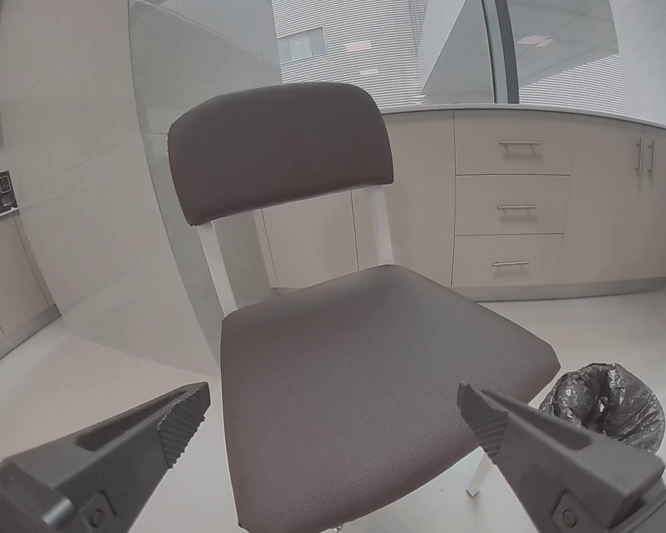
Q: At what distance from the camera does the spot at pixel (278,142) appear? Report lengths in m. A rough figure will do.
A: 0.40 m
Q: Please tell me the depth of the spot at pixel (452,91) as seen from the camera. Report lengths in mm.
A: 1208 mm
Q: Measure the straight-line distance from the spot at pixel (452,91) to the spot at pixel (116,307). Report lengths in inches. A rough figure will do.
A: 74 in
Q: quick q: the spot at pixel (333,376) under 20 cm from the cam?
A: no
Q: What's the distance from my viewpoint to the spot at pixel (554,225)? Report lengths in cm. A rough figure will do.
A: 82 cm
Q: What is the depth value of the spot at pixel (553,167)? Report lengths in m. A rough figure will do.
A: 0.74 m
